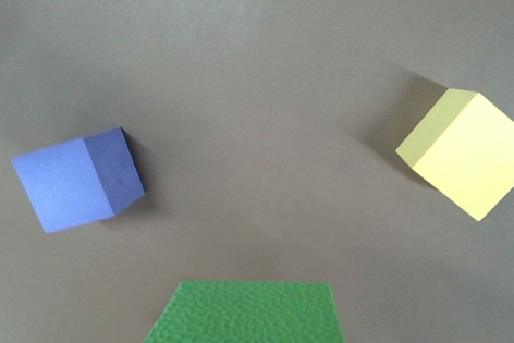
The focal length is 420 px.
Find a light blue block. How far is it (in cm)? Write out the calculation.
Pixel: (83, 180)
Opposite edges: (28, 197), (134, 165)
Apparent span = √((134 - 28)² + (197 - 165)²) = 111 px
Actual span ≈ 8.1 cm
Distance from the camera = focal length · actual span / apparent span = 420 · 8.1 / 111 = 30.6 cm
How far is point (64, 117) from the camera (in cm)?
34.9
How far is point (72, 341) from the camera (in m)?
0.424
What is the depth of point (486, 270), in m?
0.360
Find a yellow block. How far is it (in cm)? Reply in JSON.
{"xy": [470, 151], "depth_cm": 26.8}
